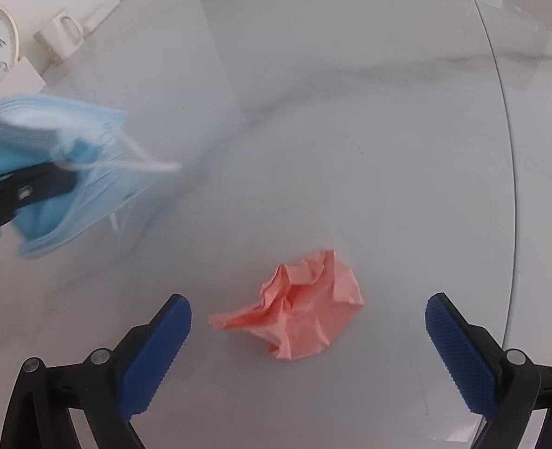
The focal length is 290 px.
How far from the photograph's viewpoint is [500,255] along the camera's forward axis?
12.6 centimetres

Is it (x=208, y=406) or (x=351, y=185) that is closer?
(x=208, y=406)

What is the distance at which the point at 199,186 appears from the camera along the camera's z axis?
0.180m

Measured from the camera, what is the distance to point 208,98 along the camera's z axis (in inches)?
8.47

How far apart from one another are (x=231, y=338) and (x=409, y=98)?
0.652 feet

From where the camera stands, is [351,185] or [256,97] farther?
[256,97]

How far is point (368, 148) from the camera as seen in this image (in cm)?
16.9

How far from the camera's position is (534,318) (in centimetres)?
10.6

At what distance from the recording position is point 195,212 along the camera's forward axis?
17.2cm

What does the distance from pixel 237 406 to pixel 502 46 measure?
40.5cm

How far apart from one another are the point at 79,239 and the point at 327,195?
0.612 feet

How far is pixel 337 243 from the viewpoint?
0.148 m

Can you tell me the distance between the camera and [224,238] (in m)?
0.162

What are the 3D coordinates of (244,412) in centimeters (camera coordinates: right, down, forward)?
(-1.9, 9.5, 12.2)

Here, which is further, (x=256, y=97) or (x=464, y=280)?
(x=256, y=97)

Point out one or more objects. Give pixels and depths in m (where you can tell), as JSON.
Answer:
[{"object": "counter", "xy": [355, 119], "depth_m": 0.180}, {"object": "crumpled pink paper", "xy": [304, 309], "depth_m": 0.121}, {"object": "white mug", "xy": [60, 33]}]

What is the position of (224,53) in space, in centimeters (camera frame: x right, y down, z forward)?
(-5.4, -16.6, 24.2)

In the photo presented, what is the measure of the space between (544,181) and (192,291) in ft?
0.807
